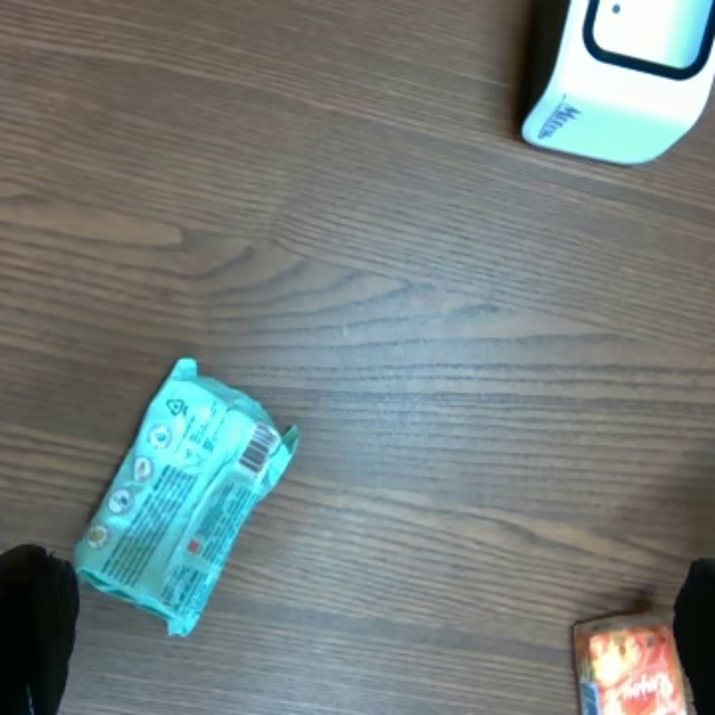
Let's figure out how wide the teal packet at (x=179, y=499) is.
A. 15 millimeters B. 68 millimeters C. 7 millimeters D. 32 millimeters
B. 68 millimeters
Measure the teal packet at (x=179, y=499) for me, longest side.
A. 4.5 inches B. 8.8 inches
A. 4.5 inches
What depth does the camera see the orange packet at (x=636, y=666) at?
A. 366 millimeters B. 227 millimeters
A. 366 millimeters
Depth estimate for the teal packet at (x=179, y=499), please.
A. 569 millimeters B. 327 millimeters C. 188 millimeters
B. 327 millimeters
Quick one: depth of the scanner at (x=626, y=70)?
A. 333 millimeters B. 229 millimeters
A. 333 millimeters
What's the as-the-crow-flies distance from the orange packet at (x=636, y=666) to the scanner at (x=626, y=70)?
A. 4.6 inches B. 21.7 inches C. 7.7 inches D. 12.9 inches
D. 12.9 inches
